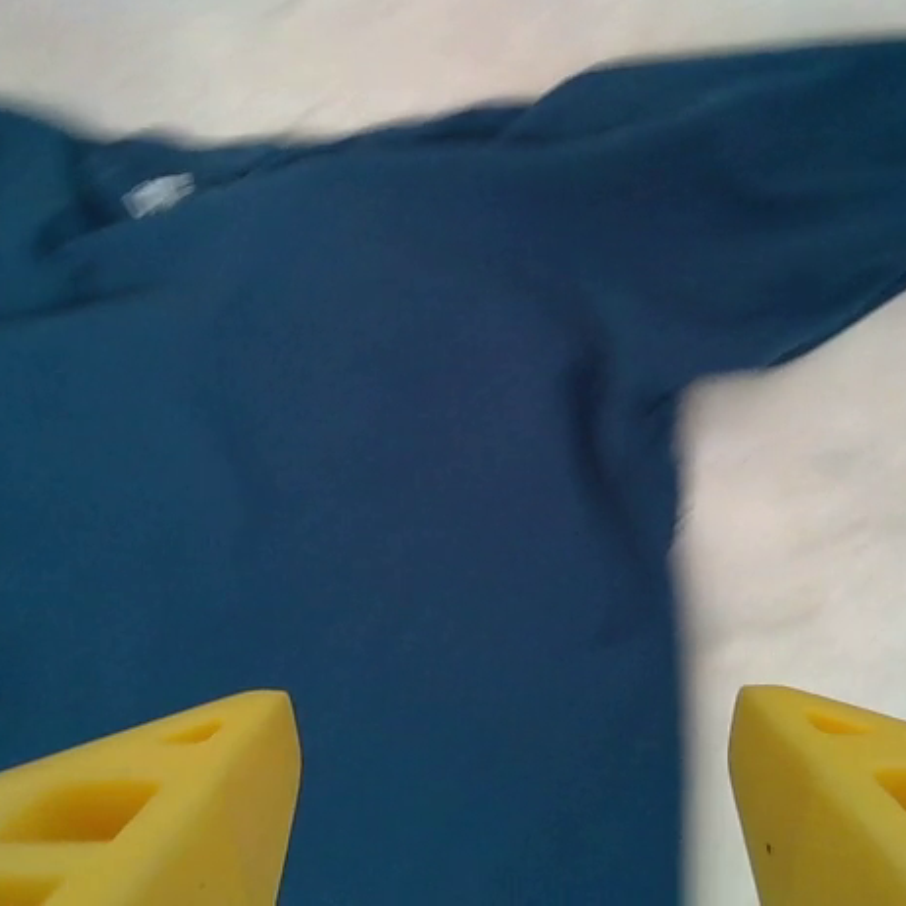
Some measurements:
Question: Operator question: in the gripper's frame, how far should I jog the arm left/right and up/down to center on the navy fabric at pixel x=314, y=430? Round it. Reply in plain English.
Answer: Go 0.08 m to the left and 0.06 m down.

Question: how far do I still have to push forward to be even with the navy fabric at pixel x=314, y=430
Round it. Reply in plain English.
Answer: 0.21 m along the approach axis.

